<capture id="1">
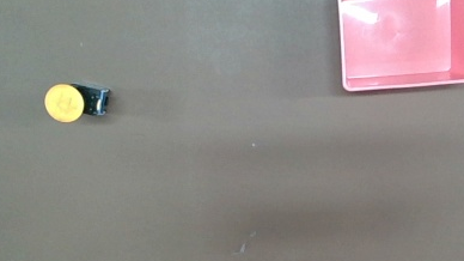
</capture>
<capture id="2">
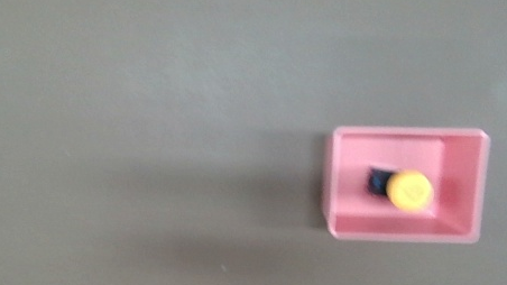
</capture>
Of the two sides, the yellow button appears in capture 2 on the right.
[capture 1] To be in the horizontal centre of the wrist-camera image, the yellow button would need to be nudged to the right.
